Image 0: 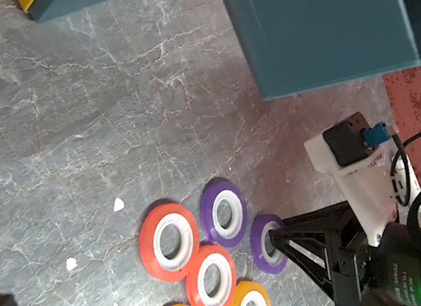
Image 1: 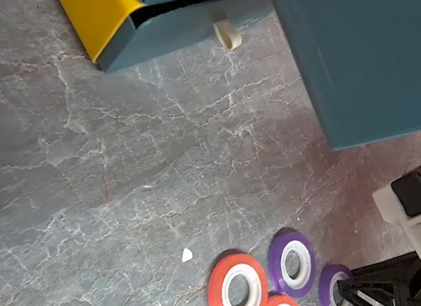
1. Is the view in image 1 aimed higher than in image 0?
yes
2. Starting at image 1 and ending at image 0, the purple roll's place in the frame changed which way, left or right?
left
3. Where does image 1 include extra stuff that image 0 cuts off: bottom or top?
top
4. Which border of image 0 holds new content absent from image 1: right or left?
right
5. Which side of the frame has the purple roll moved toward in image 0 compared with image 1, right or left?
left
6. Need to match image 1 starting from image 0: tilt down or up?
up
